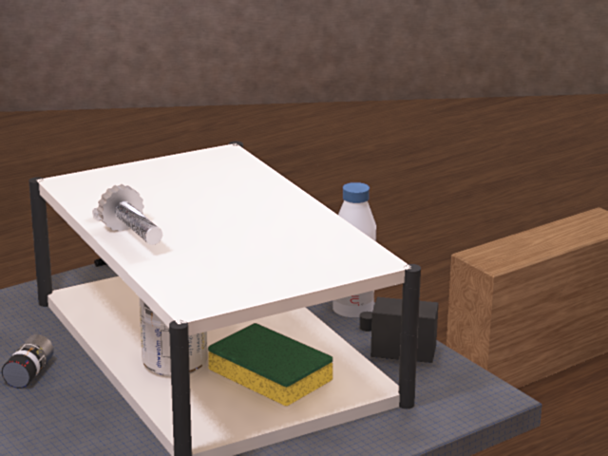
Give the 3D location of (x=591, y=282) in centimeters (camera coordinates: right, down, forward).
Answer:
(63.6, 12.1, 305.6)

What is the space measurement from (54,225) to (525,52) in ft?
6.115

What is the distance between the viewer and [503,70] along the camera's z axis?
482.4 centimetres

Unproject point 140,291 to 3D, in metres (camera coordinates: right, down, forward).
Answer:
(-0.158, 0.061, 1.334)

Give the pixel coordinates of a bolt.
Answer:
(127, 213)

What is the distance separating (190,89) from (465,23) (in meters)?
0.972

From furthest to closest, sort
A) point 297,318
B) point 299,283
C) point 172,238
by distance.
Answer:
point 297,318 → point 172,238 → point 299,283

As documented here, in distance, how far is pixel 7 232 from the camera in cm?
377.6

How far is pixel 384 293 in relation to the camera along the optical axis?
136.09 inches

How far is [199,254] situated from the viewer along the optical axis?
4.580 ft

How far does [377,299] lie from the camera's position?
5.024ft

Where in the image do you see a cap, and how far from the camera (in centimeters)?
(366, 321), 157.5 centimeters

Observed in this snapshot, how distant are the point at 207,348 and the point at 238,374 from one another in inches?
3.49

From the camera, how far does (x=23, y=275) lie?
3530 millimetres

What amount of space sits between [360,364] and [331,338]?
0.212ft

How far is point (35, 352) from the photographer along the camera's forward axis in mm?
1470

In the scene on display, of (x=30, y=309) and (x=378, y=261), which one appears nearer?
(x=378, y=261)

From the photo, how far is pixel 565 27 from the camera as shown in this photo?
15.697ft

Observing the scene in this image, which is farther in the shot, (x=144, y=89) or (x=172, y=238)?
(x=144, y=89)
